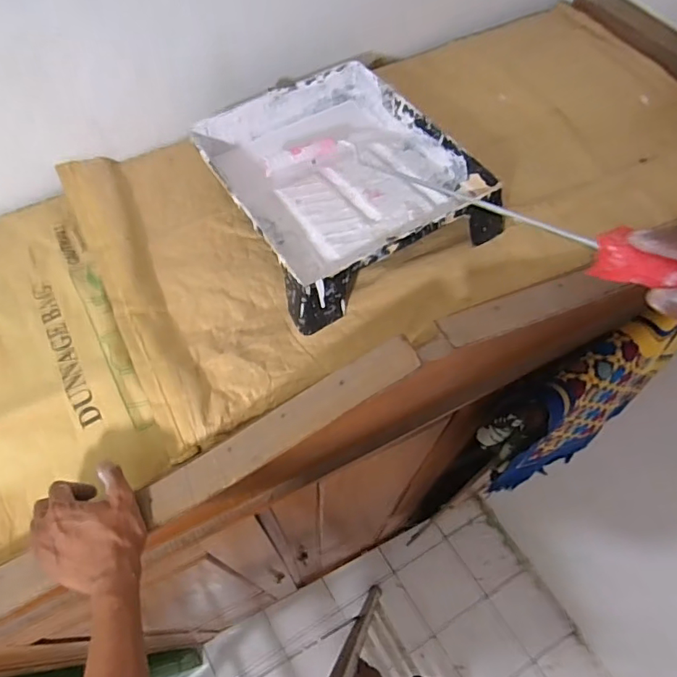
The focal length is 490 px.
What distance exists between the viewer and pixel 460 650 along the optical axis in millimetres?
2284

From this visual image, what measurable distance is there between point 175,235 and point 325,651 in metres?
2.168

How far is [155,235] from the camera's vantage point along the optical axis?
2.315 ft

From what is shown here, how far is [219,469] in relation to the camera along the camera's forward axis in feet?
1.520

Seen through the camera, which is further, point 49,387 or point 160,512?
point 49,387

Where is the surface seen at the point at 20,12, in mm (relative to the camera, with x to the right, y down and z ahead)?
(-376, -378, 586)

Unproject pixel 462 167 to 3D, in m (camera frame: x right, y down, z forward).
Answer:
(0.163, -0.226, 0.701)

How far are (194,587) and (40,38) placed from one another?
2178mm

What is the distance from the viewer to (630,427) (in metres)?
1.541

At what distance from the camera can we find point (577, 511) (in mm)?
1856

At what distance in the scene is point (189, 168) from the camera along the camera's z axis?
2.529 ft

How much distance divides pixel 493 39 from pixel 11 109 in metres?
0.828

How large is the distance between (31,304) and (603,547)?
1.995 meters

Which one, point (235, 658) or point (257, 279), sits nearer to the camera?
point (257, 279)

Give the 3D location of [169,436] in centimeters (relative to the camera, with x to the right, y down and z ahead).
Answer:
(-19.1, 11.1, 52.8)

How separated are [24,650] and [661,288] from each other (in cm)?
81.6

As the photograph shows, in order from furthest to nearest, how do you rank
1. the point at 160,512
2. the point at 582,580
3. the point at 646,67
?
the point at 582,580 > the point at 646,67 > the point at 160,512

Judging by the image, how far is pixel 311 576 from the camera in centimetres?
185.1

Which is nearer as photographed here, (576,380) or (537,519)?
(576,380)

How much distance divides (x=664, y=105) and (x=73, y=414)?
99.3 centimetres

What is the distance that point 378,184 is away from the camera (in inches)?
28.35

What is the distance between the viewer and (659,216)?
29.22 inches

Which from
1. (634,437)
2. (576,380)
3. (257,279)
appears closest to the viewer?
(257,279)
